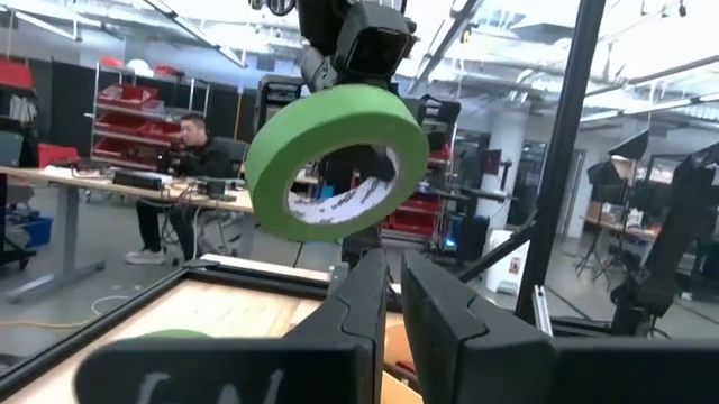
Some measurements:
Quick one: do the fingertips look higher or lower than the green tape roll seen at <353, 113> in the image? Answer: lower
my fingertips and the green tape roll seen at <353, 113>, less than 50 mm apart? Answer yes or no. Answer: no
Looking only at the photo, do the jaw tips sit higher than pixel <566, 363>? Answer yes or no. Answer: yes
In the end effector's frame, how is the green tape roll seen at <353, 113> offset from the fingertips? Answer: 15 mm to the left, 36 mm up, 95 mm forward
